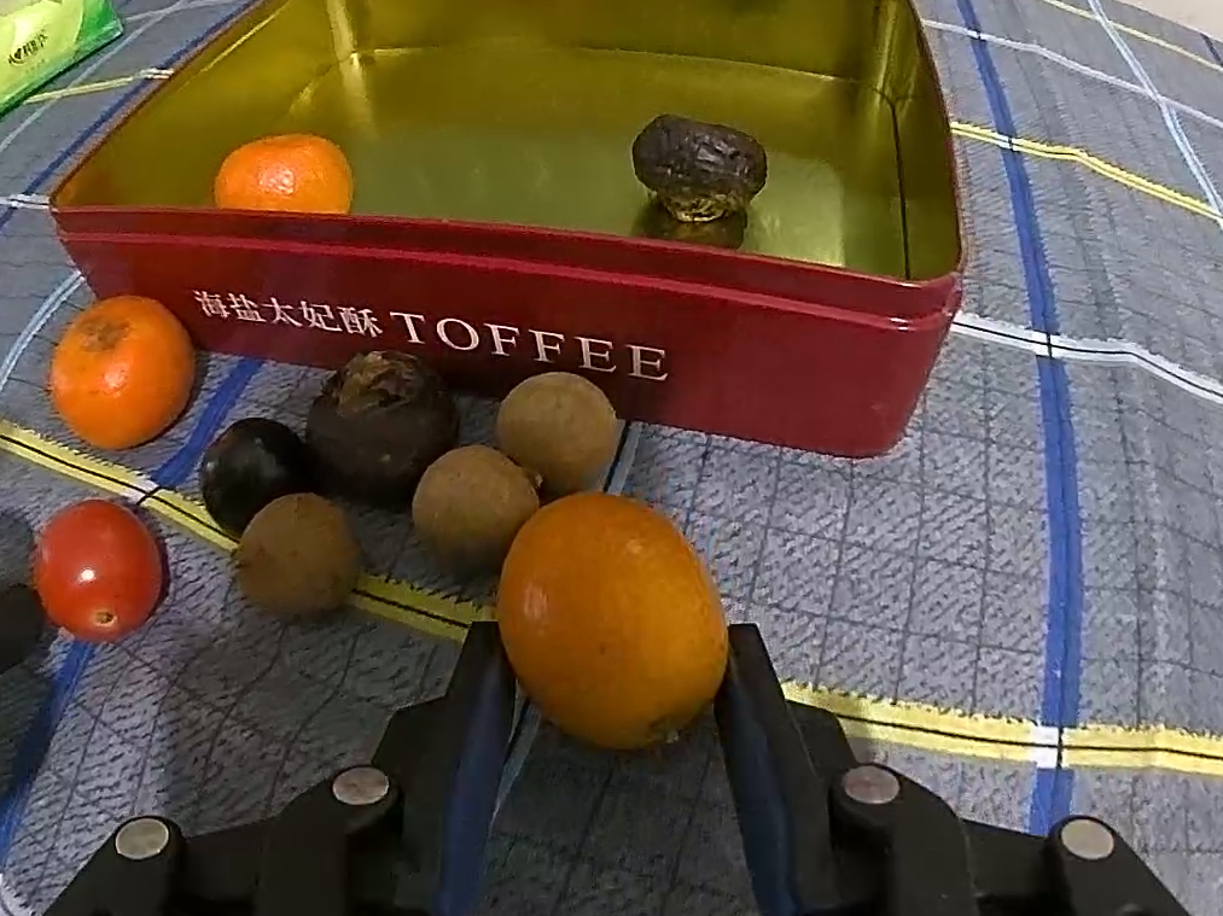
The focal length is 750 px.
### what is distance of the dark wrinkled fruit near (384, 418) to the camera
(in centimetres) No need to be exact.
15 cm

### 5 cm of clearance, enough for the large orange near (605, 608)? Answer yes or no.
yes

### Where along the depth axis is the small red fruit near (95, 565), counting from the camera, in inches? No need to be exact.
5 in

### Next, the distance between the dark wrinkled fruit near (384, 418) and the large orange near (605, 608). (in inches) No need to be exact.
3 in

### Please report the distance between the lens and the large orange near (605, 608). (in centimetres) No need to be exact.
10 cm

